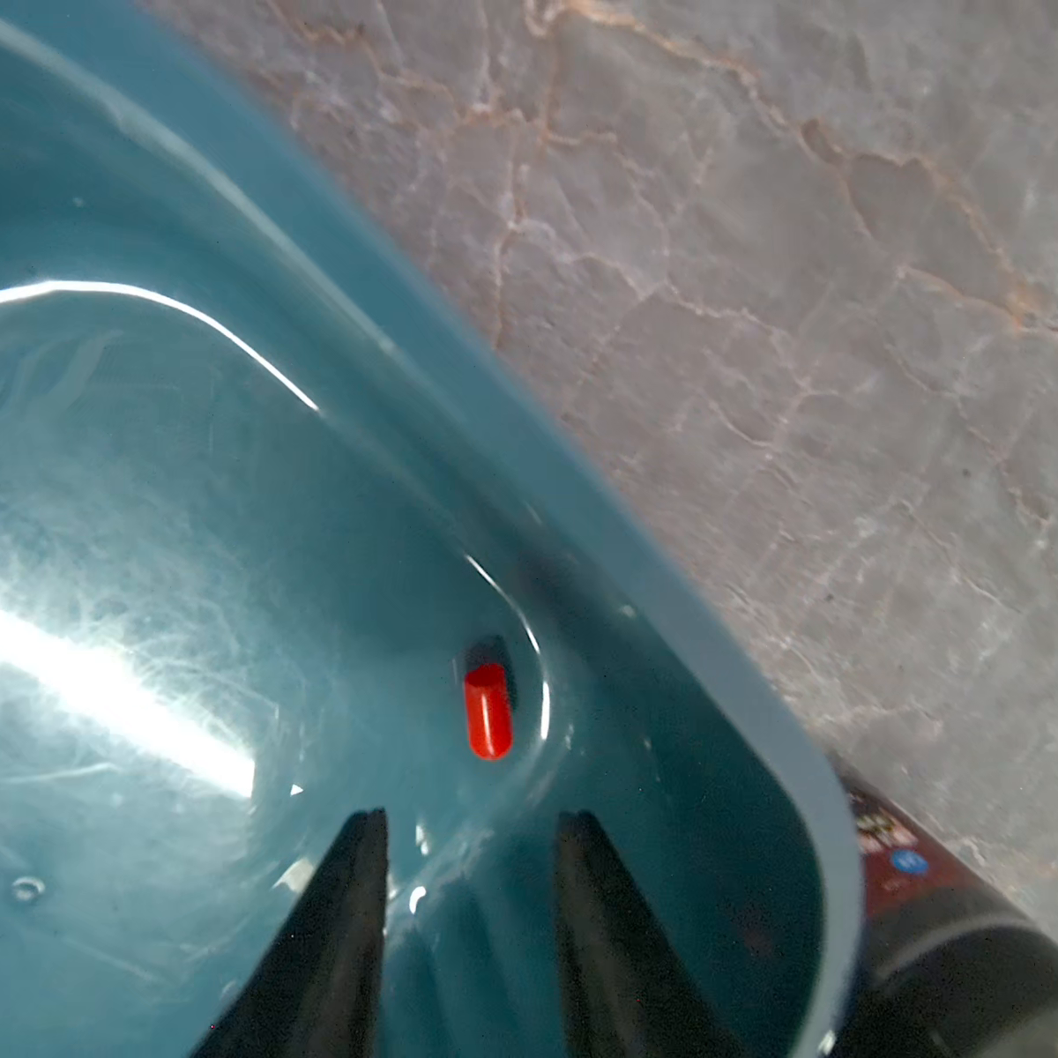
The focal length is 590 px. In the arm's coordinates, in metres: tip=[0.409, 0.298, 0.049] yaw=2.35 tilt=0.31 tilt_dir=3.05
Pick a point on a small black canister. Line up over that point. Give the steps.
Small black canister: at (971, 963)
Going straight down, the gripper lands at: (432, 730)
Gap right in the picture ~ 0.097 m
Gap up in the picture ~ -0.033 m
Picture right, in the arm's axes = (cos(yaw), sin(yaw)) = (cos(2.35), sin(2.35)) = (-0.703, 0.711)
Picture up, in the arm's axes = (-sin(yaw), cos(yaw)) = (-0.711, -0.703)
Move = gap right * picture right + gap up * picture up = 0.097 * (-0.703, 0.711) + (-0.033) * (-0.711, -0.703) = (-0.045, 0.092) m
New position = tip + move = (0.409, 0.298) + (-0.045, 0.092) = (0.364, 0.390) m
Length of the move = sqrt((-0.045)**2 + 0.092**2) = 0.102 m
Lined up before moving (within 0.02 m)? 0.102 >= 0.02, so no
